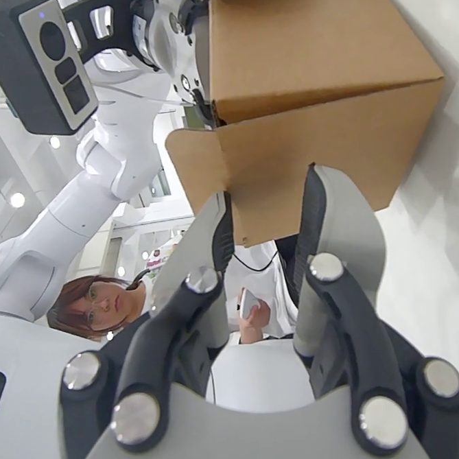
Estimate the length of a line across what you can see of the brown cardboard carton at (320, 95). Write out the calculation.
Physical span ≈ 10.1 cm
Opposite edges: (167, 139), (436, 63)
Span in pixels = √((436 - 167)² + (139 - 63)²) = 280 px
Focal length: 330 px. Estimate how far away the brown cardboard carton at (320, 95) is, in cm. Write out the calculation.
Depth = focal length × physical span / span in pixels = 330 × 10.1 / 280 = 11.9 cm
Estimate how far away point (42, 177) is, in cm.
546.4
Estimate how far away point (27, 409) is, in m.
0.343
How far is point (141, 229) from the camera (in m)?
6.197
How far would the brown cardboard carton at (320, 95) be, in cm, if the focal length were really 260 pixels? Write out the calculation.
Depth = focal length × physical span / span in pixels = 260 × 10.1 / 280 = 9.4 cm
